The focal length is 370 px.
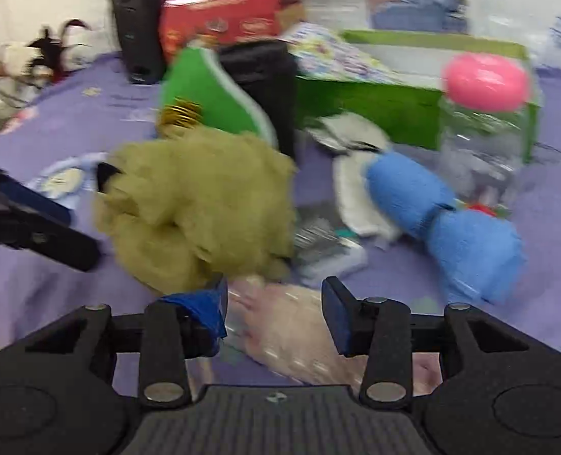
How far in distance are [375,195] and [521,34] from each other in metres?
0.449

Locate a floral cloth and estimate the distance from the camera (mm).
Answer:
(328, 57), 441 mm

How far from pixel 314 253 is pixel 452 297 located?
9.4 centimetres

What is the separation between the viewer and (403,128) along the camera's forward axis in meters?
0.373

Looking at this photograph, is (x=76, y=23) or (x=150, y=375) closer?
(x=150, y=375)

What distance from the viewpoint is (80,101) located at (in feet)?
2.140

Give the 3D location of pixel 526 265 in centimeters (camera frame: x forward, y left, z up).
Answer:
(23.4, -17.8, -3.2)

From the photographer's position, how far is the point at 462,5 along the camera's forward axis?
0.461m

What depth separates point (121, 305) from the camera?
0.841 feet

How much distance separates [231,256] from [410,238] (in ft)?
0.474

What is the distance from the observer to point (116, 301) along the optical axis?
0.260m

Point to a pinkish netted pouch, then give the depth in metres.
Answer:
(298, 336), 0.185 metres

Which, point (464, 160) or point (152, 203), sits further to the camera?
point (464, 160)

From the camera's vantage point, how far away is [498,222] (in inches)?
8.33

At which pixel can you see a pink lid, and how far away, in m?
[486, 82], 0.211 m

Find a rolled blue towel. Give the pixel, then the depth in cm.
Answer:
[445, 224], 22.1 cm

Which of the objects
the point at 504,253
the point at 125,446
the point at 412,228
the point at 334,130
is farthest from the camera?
the point at 334,130

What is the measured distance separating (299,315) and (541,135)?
362mm

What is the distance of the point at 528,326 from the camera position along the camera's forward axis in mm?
190

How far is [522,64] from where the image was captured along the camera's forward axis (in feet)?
1.326

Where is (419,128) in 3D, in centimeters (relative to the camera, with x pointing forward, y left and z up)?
(36.3, -14.3, 9.9)
